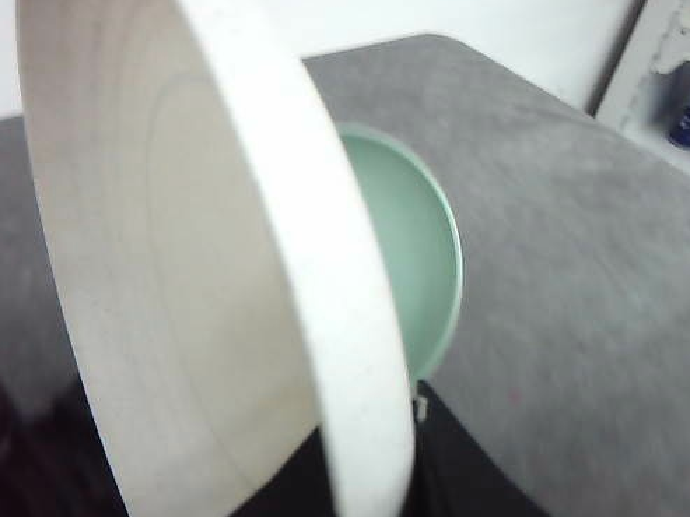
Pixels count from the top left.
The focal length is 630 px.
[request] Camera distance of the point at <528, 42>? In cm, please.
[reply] ~107 centimeters
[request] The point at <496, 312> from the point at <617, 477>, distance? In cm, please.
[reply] ~16 centimeters
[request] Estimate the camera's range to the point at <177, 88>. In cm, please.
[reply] ~16 centimeters
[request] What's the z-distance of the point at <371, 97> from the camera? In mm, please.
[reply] ~797 millimeters
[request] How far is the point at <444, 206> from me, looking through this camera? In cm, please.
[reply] ~39 centimeters
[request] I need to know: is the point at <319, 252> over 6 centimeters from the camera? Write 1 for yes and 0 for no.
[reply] 1
